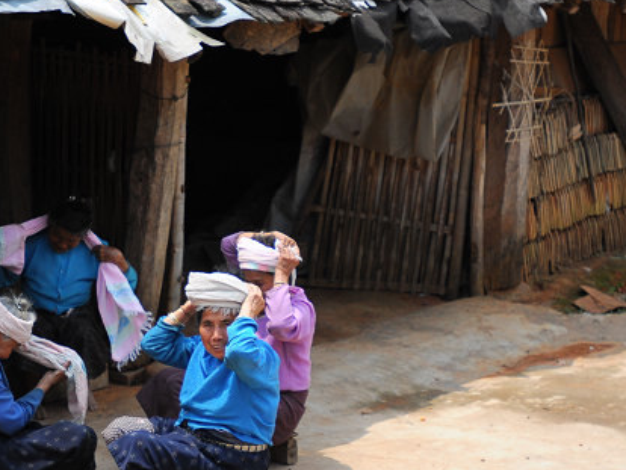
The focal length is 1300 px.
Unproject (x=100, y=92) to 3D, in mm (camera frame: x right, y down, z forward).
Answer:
(-1656, -1109, 10063)

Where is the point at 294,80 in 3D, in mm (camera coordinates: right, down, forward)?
(-156, -1252, 10581)

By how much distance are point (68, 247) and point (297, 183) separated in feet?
10.8

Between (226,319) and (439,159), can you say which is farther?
(439,159)

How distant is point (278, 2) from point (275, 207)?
301 centimetres

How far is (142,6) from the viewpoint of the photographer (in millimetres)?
7333

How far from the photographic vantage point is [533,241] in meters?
11.6

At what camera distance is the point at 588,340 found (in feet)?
33.3

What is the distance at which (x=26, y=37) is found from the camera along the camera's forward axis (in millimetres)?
9949

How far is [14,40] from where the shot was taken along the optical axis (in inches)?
390

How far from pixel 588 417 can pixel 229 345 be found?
3.21 meters

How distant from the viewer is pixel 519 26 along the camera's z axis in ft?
31.5

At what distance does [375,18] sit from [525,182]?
296 cm

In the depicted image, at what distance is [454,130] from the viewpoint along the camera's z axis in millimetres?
10841

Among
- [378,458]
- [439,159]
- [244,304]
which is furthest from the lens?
[439,159]

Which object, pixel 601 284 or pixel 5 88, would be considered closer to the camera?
pixel 5 88

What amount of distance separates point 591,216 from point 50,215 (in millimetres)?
6223

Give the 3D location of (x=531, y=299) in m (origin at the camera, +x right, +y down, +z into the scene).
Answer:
(1.84, 0.55, 11.11)

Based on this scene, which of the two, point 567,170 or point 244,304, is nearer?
point 244,304

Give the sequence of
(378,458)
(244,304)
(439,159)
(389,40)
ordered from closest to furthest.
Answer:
1. (244,304)
2. (378,458)
3. (389,40)
4. (439,159)

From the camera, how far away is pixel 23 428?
626 centimetres

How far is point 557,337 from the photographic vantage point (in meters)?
10.1

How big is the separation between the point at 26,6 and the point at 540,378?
4.42 meters
